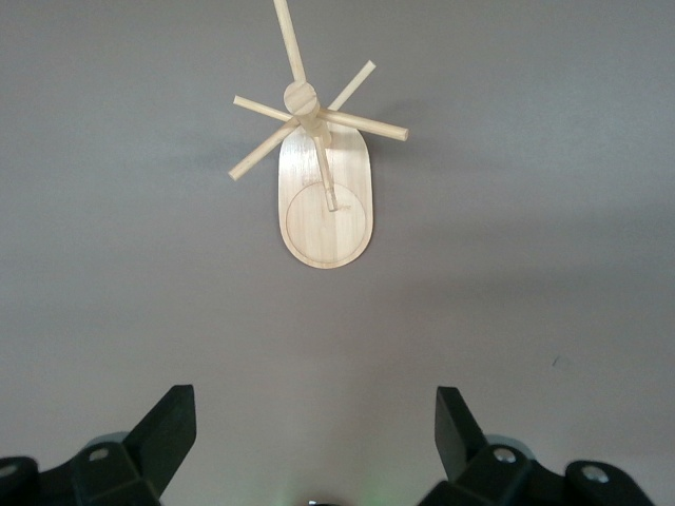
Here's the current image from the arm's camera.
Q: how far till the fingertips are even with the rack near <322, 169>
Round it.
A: 28 centimeters.
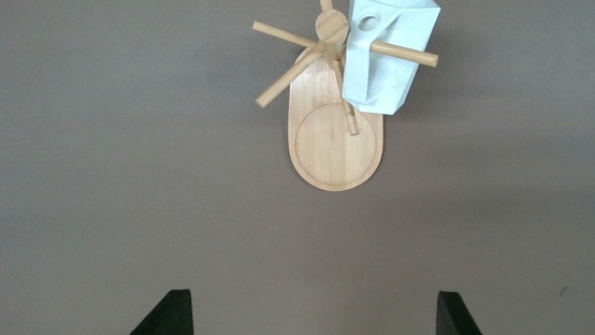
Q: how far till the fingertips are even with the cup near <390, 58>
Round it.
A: 21 centimeters.
